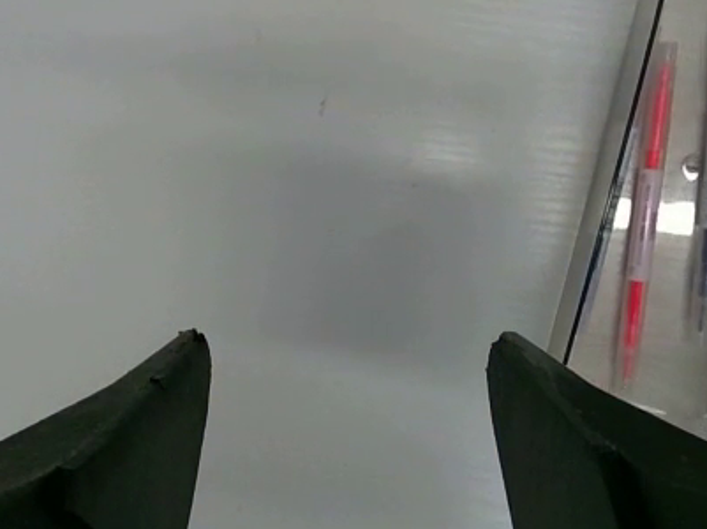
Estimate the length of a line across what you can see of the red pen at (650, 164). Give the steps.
True span ≈ 14.9 cm
Edges: (622, 377), (667, 42)
Span in the image = √((667 − 622)² + (377 − 42)²) = 338 px
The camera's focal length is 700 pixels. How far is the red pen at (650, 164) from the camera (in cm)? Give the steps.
Depth = focal length × true span / span in the image = 700 × 14.9 / 338 = 30.9 cm
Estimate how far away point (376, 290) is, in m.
0.332
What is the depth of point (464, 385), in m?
0.330
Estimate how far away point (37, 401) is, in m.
0.372
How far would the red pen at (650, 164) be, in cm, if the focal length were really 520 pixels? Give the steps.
Depth = focal length × true span / span in the image = 520 × 14.9 / 338 = 22.9 cm
